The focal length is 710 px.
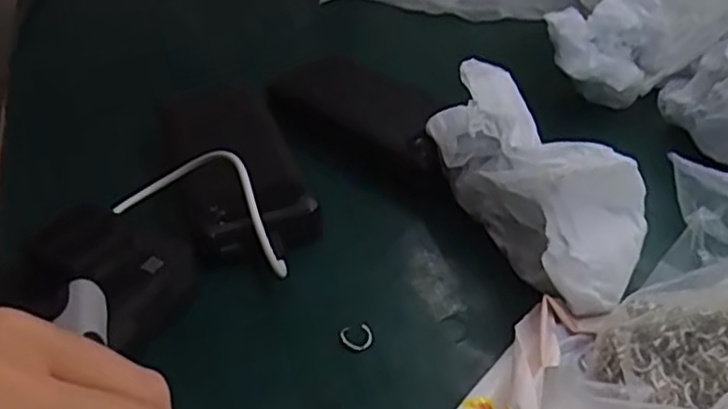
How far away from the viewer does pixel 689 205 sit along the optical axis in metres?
0.364

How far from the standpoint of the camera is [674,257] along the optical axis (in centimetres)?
37.2

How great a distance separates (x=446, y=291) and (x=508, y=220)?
0.054 metres

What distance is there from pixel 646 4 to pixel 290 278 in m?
0.321

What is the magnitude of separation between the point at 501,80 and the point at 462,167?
0.054 m

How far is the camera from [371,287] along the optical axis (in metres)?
0.369

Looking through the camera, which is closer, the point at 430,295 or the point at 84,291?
the point at 84,291

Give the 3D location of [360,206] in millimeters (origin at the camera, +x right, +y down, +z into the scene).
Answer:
(-2, 1, 410)

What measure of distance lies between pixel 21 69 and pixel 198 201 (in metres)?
0.630

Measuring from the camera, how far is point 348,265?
37.6 centimetres

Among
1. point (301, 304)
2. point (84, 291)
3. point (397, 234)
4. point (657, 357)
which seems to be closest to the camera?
point (84, 291)

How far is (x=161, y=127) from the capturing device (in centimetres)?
94.7

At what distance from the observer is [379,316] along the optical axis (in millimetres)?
357

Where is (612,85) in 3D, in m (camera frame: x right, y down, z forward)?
(0.170, -0.081, 0.488)

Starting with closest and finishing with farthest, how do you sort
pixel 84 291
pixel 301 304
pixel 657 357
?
pixel 84 291, pixel 657 357, pixel 301 304

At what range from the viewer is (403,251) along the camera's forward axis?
15.26 inches

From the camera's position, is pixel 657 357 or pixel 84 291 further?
pixel 657 357

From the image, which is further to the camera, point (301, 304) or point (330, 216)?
point (330, 216)

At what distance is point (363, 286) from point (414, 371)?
0.174 ft

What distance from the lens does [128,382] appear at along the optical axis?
164 millimetres

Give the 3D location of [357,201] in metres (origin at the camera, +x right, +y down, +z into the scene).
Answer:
(-0.004, -0.002, 0.414)

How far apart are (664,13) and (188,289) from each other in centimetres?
37.6

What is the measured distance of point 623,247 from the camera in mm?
353
